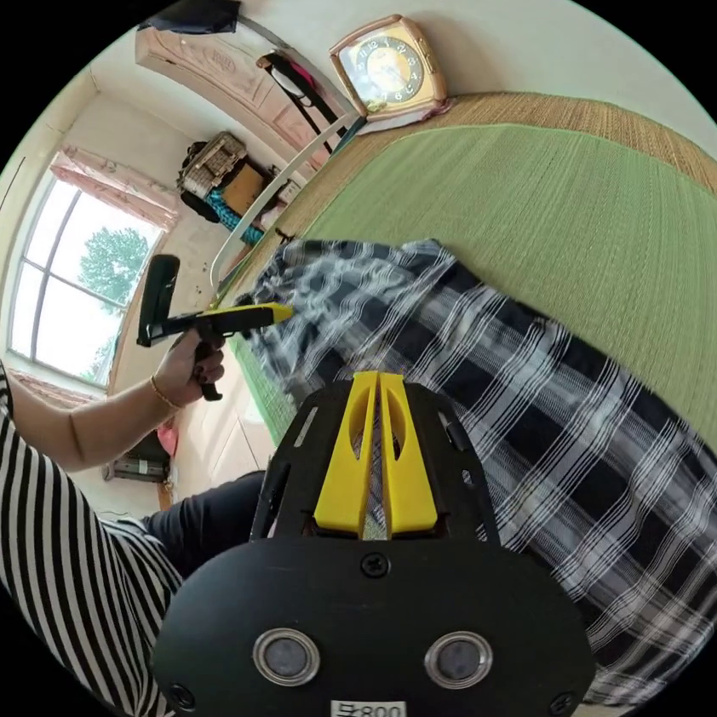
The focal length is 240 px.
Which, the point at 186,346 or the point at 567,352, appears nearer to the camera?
the point at 567,352

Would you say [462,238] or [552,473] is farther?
[462,238]

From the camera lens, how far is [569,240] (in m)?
0.173

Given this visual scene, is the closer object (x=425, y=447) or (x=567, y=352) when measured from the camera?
(x=425, y=447)

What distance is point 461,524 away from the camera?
0.052 m

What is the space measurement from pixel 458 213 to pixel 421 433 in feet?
1.019

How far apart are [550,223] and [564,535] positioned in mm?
302

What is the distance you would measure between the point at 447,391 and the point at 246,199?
88.30 inches

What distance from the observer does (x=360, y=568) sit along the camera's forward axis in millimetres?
40

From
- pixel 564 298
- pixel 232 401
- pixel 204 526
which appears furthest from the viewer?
pixel 232 401

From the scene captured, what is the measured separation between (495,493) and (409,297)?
213mm

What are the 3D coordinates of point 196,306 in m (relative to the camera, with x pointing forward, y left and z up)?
(2.377, 1.842, 0.611)

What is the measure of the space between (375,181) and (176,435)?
3.246 metres

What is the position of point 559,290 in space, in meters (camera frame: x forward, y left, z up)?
(0.169, -0.183, 0.068)

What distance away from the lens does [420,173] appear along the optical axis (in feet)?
1.166

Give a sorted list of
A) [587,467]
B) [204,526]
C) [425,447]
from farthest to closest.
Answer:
[204,526], [587,467], [425,447]

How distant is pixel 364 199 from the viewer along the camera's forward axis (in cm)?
42.3

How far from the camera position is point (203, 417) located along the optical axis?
1951mm

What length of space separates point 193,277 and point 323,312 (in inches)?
105.86

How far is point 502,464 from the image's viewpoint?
15.3cm

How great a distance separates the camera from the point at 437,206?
11.77 inches

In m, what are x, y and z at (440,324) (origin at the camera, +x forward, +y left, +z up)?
(0.230, -0.081, 0.034)

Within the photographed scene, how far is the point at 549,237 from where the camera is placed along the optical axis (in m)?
0.187
